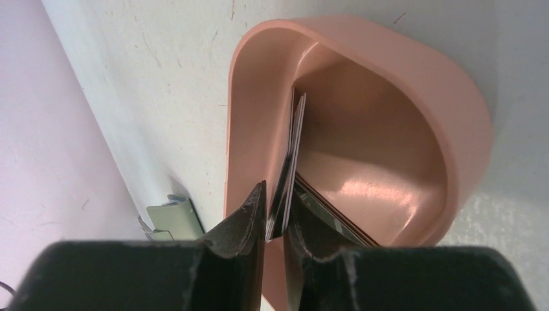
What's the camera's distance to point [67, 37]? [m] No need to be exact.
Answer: 0.62 meters
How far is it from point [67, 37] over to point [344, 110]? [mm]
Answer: 740 millimeters
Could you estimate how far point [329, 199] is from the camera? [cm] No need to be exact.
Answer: 17 centimeters
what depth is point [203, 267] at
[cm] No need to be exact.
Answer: 3 centimeters
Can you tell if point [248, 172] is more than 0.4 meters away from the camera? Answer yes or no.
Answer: no
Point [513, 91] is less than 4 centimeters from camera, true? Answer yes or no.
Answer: no
